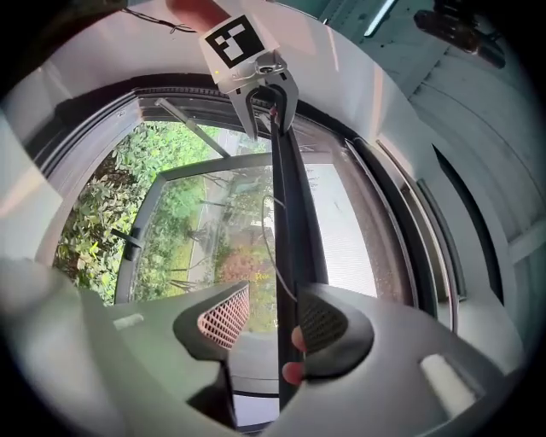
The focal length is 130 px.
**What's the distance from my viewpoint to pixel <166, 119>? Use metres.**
0.304m from the camera.

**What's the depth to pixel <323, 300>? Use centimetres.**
Estimated at 7.4cm.

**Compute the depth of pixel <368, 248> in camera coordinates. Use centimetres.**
Maybe 28.9cm.

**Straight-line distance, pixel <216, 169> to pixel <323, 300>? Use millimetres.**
Around 533mm.

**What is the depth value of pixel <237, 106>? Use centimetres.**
Somewhere near 17.0cm.

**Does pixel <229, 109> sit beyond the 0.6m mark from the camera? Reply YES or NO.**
NO

